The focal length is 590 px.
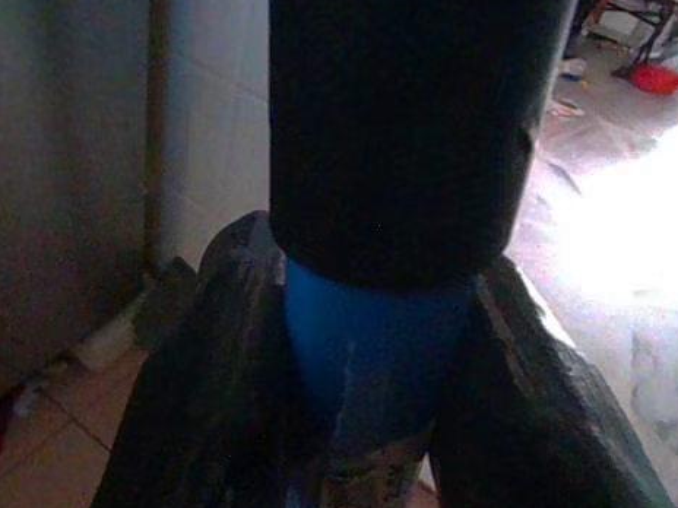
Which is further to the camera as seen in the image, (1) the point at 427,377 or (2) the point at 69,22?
(2) the point at 69,22

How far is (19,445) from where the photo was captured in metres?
0.87

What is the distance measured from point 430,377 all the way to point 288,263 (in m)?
0.02

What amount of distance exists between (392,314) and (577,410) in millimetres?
21

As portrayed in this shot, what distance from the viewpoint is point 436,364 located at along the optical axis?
7.0cm

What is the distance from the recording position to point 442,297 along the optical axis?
64 millimetres

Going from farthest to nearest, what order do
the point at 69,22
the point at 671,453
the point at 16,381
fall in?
the point at 671,453
the point at 16,381
the point at 69,22

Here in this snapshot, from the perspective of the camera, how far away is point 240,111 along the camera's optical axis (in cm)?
85.4

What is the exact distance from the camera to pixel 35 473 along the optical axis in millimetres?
854

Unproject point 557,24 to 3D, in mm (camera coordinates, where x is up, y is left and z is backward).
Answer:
(23, -22, -60)

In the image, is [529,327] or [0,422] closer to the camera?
[529,327]

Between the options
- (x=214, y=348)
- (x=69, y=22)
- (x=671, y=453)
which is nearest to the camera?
(x=214, y=348)

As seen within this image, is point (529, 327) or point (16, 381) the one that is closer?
point (529, 327)

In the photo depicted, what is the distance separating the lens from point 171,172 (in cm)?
99.3

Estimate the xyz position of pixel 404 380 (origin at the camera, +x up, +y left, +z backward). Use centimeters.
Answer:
(-1.4, -0.7, -6.9)

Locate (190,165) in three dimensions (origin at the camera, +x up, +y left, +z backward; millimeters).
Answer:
(146, 243, -958)

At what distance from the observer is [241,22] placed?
781mm

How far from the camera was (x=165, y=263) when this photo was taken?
109.6 centimetres

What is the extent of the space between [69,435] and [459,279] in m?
0.98

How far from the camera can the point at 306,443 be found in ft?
0.26

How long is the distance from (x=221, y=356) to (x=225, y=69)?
83.4 centimetres

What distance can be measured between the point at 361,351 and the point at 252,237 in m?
0.02

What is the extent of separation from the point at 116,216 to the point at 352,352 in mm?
871
